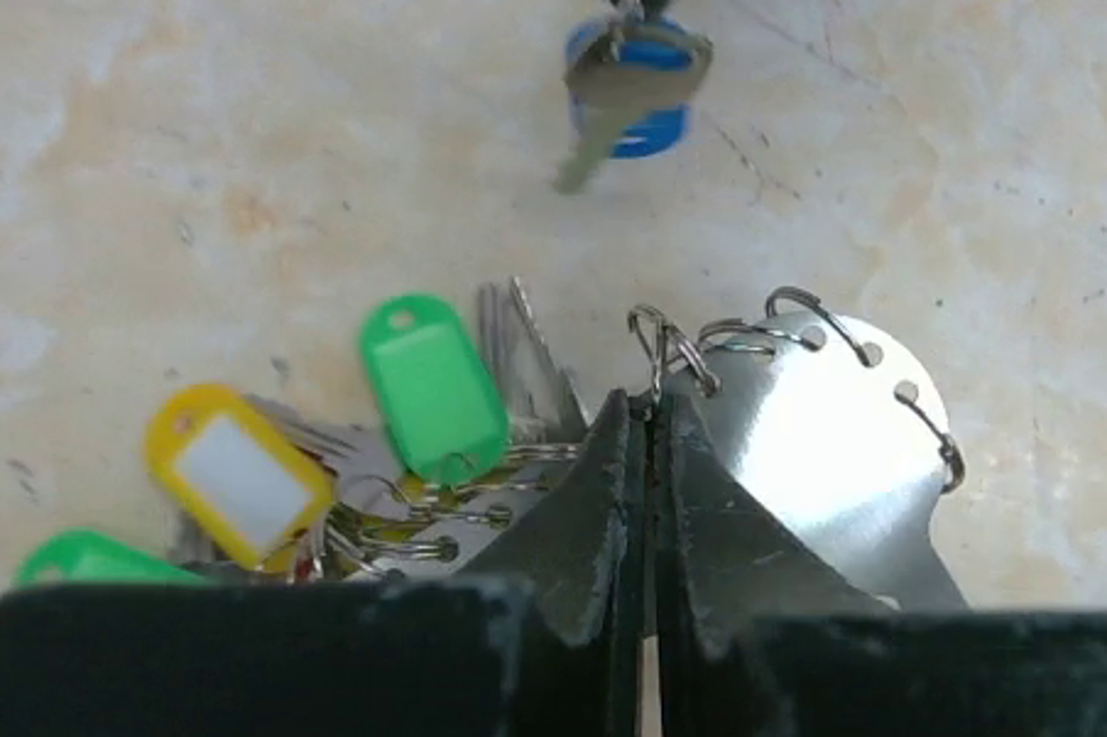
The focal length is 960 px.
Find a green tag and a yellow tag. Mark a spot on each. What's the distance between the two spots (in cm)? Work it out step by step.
Green tag: at (444, 412), depth ≈ 19.3 cm
Yellow tag: at (253, 490), depth ≈ 18.1 cm
Difference across the image ≈ 3.7 cm
Depth difference = 19.3 - 18.1 = 1.2 cm
Distance = √(difference across the image² + depth difference²) = √(3.7² + 1.2²) = 3.9 cm
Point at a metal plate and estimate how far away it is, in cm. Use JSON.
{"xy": [814, 432], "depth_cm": 15.4}
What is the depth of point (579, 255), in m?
0.22
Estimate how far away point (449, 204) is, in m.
0.22
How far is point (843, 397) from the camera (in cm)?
15.6
